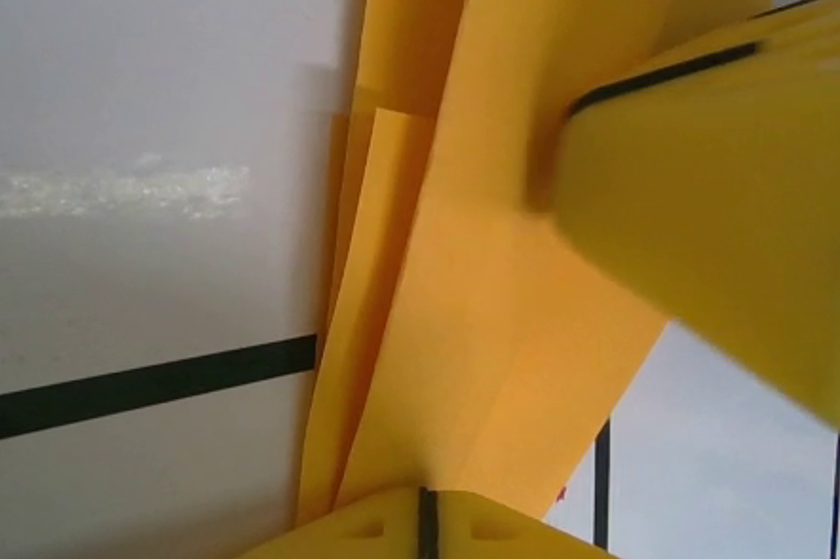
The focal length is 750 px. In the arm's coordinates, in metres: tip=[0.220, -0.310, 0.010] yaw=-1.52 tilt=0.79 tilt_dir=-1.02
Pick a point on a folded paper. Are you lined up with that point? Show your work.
Folded paper: at (506, 251)
Where the gripper would land if lowered straight down: (407, 518)
Offset right in the picture ~ 0.011 m
Offset up in the picture ~ 0.034 m
Picture right, in the arm's axes = (cos(yaw), sin(yaw)) = (cos(-1.52), sin(-1.52)) = (0.051, -0.999)
Picture up, in the arm's axes = (-sin(yaw), cos(yaw)) = (0.999, 0.051)
Move = offset right * picture right + offset up * picture up = 0.011 * (0.051, -0.999) + 0.034 * (0.999, 0.051) = (0.035, -0.009) m
Target = tip + move = (0.220, -0.310) + (0.035, -0.009) = (0.255, -0.319) m
Length of the move = sqrt(0.035**2 + (-0.009)**2) = 0.036 m
Lined up (within 0.02 m)? 0.036 >= 0.02, so no
